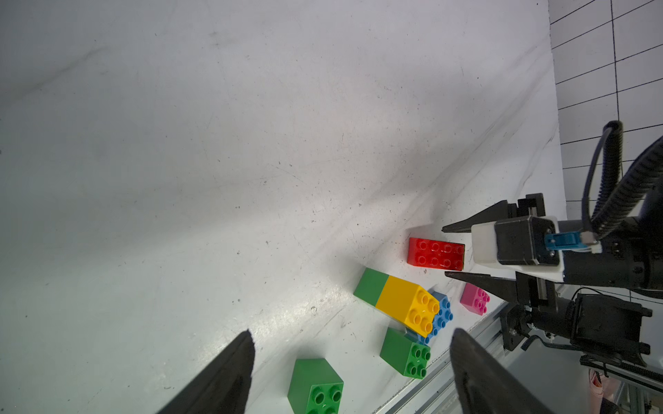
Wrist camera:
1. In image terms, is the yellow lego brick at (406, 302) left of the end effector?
No
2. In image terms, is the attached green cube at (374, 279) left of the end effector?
No
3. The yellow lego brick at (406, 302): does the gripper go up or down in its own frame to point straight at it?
Down
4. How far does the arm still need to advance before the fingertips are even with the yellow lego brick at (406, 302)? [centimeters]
7.7 centimeters
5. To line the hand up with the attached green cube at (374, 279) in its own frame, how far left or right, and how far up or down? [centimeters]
3.2 centimeters right; 8.0 centimeters down
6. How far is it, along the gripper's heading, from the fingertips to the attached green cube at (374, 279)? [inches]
4.7 inches
